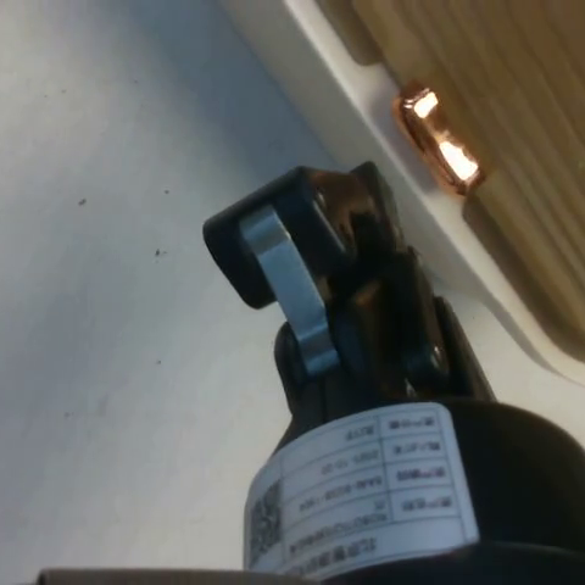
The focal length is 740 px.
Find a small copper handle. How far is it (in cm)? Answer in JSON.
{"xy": [435, 139], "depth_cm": 24.0}
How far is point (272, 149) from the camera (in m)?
0.378
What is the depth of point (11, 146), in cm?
33.9
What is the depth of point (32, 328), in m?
0.365
